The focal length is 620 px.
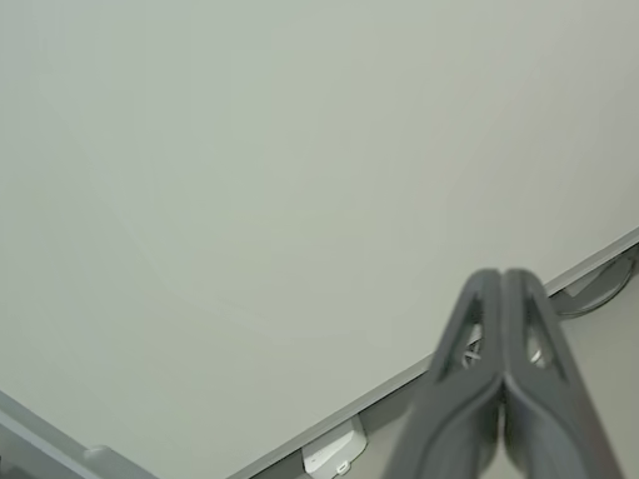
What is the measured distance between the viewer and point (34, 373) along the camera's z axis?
900 mm

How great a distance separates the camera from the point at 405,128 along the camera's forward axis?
26.72 inches

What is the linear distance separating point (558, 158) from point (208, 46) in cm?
38.6

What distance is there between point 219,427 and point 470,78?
59.3 cm

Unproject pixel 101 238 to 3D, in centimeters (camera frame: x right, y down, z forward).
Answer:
(-23.7, 0.0, 79.0)

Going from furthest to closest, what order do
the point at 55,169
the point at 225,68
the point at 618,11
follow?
the point at 55,169
the point at 225,68
the point at 618,11

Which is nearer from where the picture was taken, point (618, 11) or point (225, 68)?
point (618, 11)

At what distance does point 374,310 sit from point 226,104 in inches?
11.83

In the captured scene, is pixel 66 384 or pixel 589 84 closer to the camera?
pixel 589 84

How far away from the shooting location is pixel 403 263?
76.1 centimetres

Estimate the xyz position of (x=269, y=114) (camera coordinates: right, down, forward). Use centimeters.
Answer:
(-4.9, -13.2, 69.2)

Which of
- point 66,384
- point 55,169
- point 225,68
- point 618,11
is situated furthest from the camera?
point 66,384

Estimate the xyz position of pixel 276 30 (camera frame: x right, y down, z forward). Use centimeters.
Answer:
(-4.0, -20.7, 65.0)

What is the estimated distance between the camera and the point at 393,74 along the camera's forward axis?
0.653 m

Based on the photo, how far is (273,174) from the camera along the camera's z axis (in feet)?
2.376

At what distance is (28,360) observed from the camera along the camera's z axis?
89.0 centimetres

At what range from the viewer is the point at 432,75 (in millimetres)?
647

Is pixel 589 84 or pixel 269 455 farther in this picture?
pixel 269 455

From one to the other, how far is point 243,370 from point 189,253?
0.599ft

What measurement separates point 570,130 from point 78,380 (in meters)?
0.699

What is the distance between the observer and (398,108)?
66.9 cm

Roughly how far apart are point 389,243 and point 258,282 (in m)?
0.167

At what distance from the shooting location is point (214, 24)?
656 millimetres
